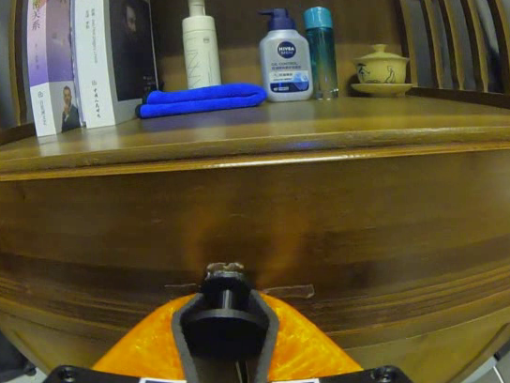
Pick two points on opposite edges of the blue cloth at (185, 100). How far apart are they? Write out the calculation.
True span: about 13.3 cm
Endpoints: (139, 106), (264, 92)
Span in the image = sqrt((264 - 139)^2 + (106 - 92)^2) = 126 px
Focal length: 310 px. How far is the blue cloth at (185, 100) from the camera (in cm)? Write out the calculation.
Distance from the camera = focal length * true span / span in the image = 310 * 13.3 / 126 = 32.7 cm
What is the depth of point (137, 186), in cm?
13.9
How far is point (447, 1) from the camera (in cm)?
23.7
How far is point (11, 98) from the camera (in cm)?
28.4
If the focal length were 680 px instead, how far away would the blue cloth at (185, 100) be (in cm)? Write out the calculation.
Distance from the camera = focal length * true span / span in the image = 680 * 13.3 / 126 = 71.8 cm
